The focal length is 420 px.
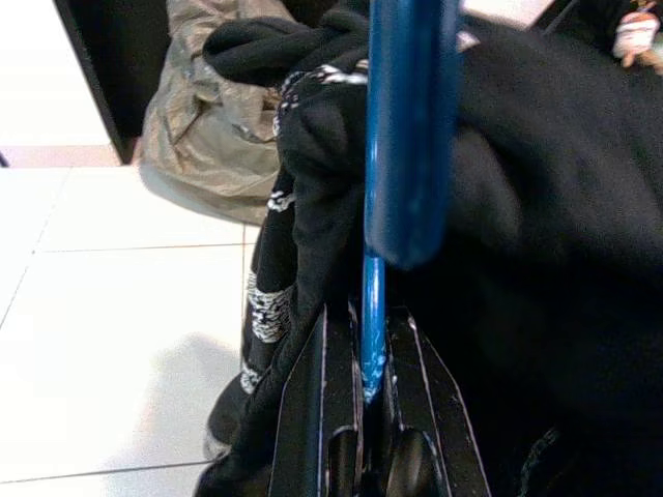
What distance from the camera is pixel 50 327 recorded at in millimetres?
906

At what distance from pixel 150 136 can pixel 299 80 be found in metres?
1.05

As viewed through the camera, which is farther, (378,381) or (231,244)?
(231,244)

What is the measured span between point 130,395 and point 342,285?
0.91m

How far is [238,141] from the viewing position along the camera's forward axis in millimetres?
951

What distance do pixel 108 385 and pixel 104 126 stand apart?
26.33 inches

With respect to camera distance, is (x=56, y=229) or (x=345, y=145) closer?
(x=345, y=145)

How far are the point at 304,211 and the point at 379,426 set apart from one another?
46 millimetres

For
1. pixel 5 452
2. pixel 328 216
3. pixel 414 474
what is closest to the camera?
pixel 414 474

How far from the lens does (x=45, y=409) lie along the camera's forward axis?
81.4cm

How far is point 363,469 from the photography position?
73 millimetres

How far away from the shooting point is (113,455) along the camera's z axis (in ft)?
2.57

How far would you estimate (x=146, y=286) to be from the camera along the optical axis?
986 mm

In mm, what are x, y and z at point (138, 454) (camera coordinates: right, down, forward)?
(-374, 389, 789)

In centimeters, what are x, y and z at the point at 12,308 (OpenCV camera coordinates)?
(-71.6, 13.3, 92.4)

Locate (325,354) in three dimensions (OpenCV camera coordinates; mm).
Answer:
(-2, 20, 77)

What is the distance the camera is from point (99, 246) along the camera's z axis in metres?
1.04

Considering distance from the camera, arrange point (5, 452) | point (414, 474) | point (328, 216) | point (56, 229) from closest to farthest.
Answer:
point (414, 474)
point (328, 216)
point (5, 452)
point (56, 229)

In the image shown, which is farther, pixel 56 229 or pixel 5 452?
pixel 56 229

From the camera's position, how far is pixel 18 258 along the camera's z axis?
1000mm

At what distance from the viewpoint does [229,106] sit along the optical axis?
0.90 meters

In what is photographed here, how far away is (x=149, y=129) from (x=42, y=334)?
0.52 metres
